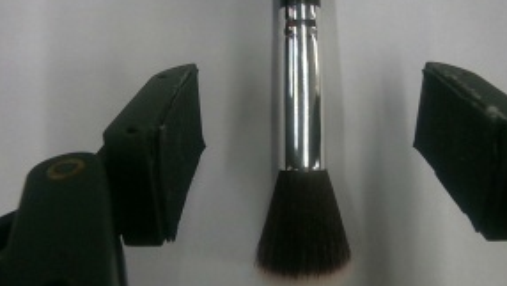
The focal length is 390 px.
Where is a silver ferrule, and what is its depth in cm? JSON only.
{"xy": [300, 116], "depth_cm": 10.7}
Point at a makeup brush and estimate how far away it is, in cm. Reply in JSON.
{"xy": [304, 246], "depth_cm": 9.8}
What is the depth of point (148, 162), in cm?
6.5
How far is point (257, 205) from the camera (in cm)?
11.8
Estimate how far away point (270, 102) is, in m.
0.121
